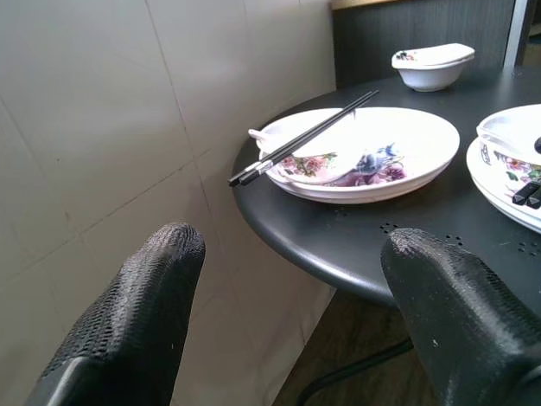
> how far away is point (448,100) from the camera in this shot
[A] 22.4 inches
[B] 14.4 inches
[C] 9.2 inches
[A]
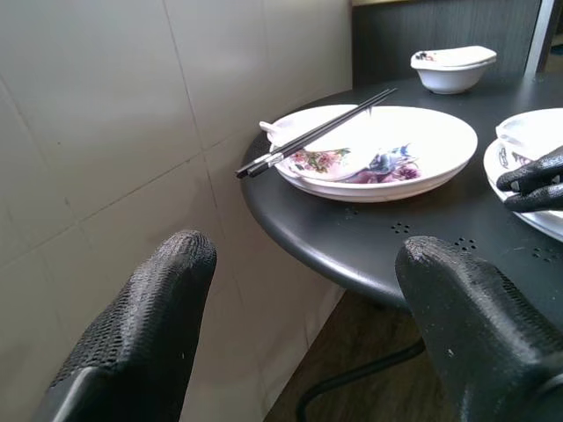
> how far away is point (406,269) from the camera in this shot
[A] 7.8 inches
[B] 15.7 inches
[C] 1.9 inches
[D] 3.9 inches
[D]
